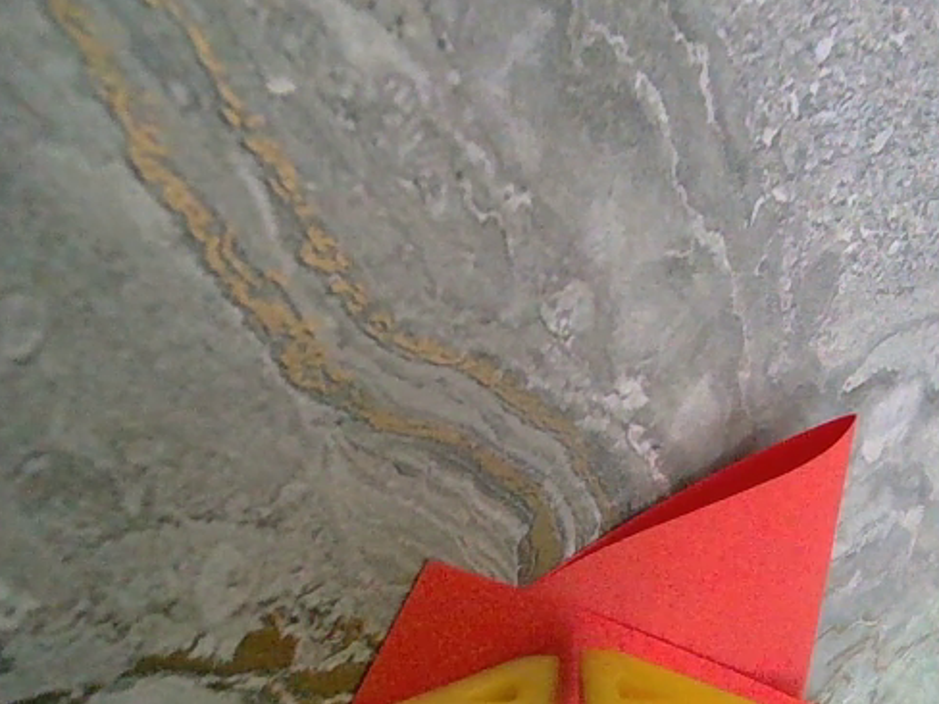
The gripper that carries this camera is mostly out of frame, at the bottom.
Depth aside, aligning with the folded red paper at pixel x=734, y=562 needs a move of 1.0 in right and 0.1 in up.
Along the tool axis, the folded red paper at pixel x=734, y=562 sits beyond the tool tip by 0.9 in.
